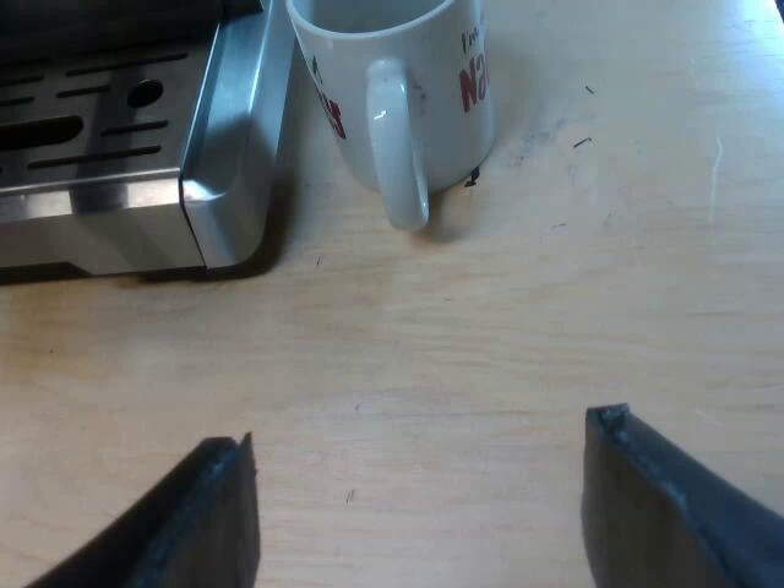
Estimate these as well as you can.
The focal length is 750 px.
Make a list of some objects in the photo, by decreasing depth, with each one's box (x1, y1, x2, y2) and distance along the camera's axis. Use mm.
- silver metal coffee machine: [0, 0, 294, 274]; 344 mm
- white mug: [287, 0, 495, 230]; 293 mm

